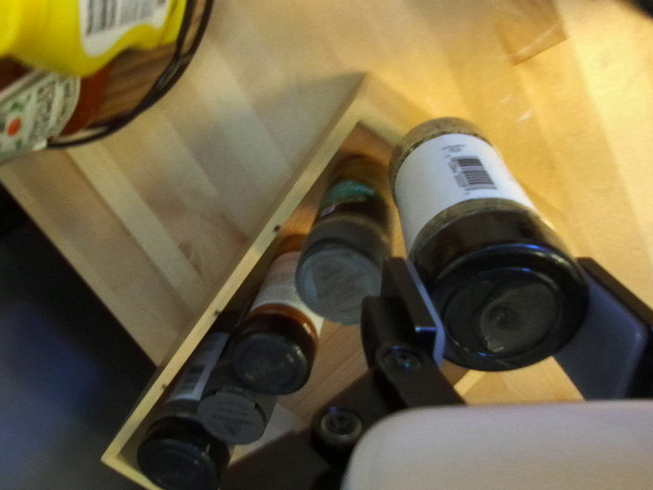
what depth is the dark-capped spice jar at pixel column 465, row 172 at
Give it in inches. Around 7.0 in.
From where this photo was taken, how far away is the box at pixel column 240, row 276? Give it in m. Around 0.283 m.
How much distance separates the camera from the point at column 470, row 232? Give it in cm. Around 14.7 cm.
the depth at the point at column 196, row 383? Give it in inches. Around 13.0 in.
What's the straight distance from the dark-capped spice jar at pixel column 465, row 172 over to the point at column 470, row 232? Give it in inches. Around 1.5 in.
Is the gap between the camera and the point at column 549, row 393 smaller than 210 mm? No.
